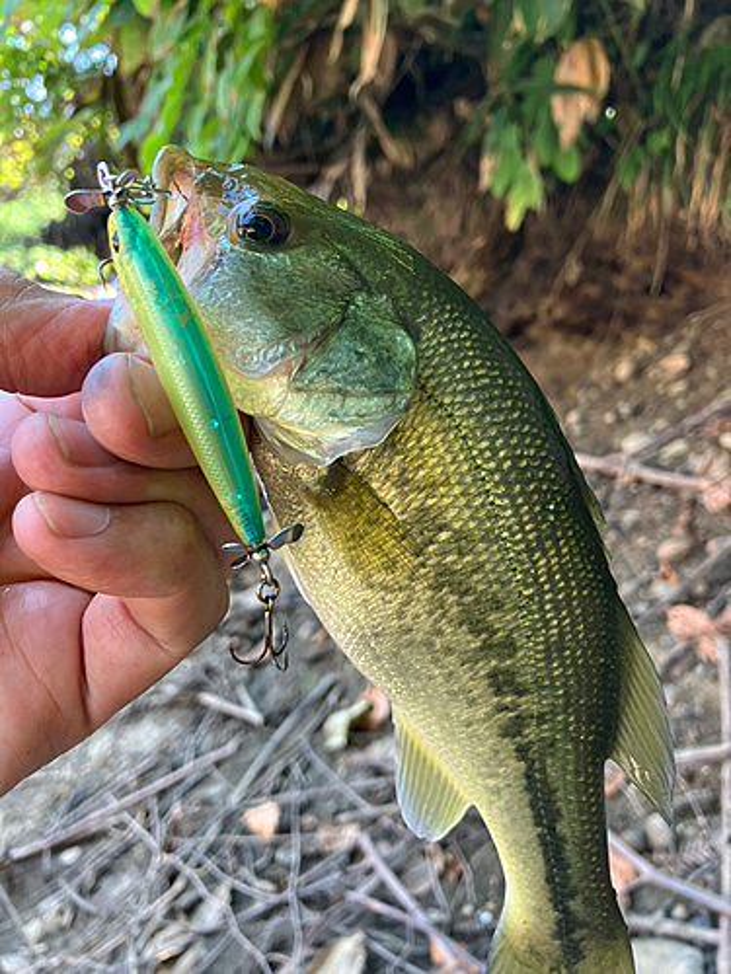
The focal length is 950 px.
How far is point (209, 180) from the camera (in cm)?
26.2
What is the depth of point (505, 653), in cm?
29.1
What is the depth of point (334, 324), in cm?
27.2
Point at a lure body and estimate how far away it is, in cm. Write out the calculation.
Location: (188, 369)
Endpoints: (117, 201), (258, 544)
Size in the image = √((258 - 117)² + (544 - 201)²) = 371 px
True size ≈ 8.8 cm
Distance from the camera = focal length · true size / size in the image = 950 · 8.8 / 371 = 22.5 cm
